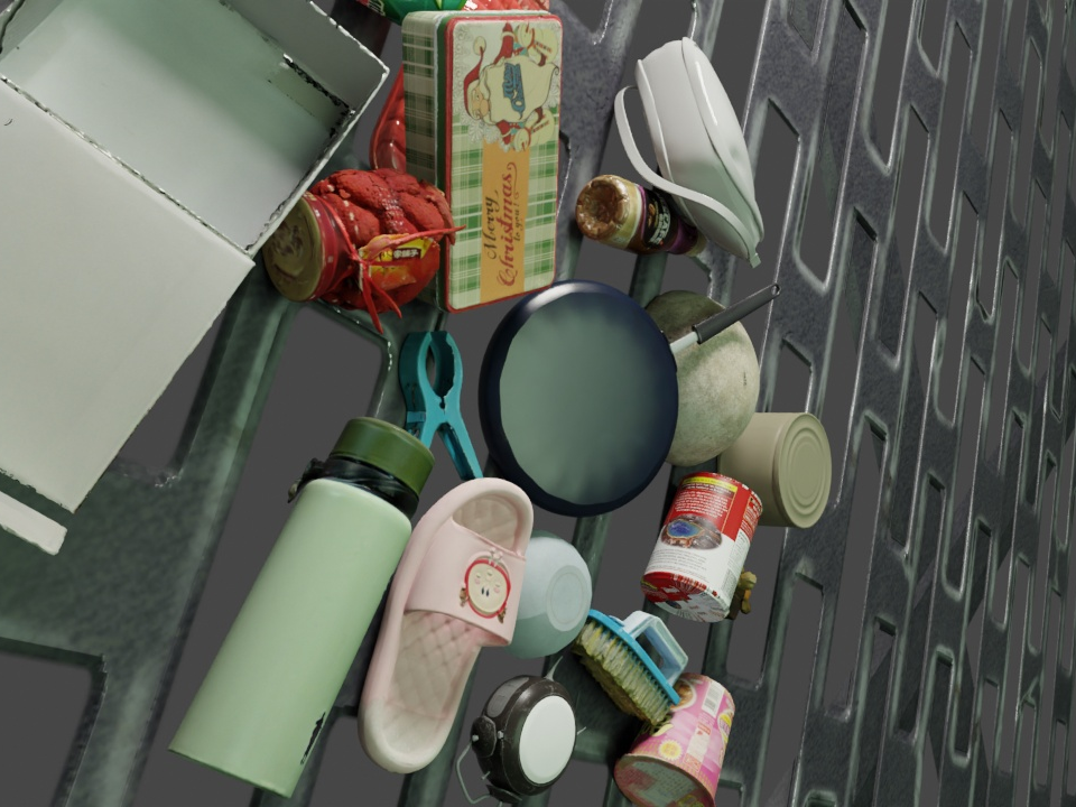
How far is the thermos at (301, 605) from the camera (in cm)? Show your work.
Edge pixels: (396, 426), (229, 775)
Physical size across the view ≈ 24.2 cm
Size in pixels = sqrt((396 - 229)^2 + (775 - 426)^2) = 387 px
Focal length ≈ 1030 px
Depth = focal length * physical size / size in pixels = 1030 * 24.2 / 387 = 64.4 cm
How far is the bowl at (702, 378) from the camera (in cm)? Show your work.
Edge pixels: (680, 290), (703, 463)
Physical size across the view ≈ 17.2 cm
Size in pixels = sqrt((703 - 680)^2 + (463 - 290)^2) = 175 px
Depth = focal length * physical size / size in pixels = 1030 * 17.2 / 175 = 101.2 cm
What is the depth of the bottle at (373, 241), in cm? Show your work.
Edge pixels: (397, 170), (296, 301)
Physical size across the view ≈ 10.7 cm
Size in pixels = sqrt((397 - 296)^2 + (301 - 170)^2) = 165 px
Depth = focal length * physical size / size in pixels = 1030 * 10.7 / 165 = 66.8 cm
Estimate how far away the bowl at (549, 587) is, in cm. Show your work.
Edge pixels: (552, 534), (528, 659)
Physical size across the view ≈ 10.4 cm
Size in pixels = sqrt((552 - 528)^2 + (659 - 534)^2) = 127 px
Depth = focal length * physical size / size in pixels = 1030 * 10.4 / 127 = 84.3 cm
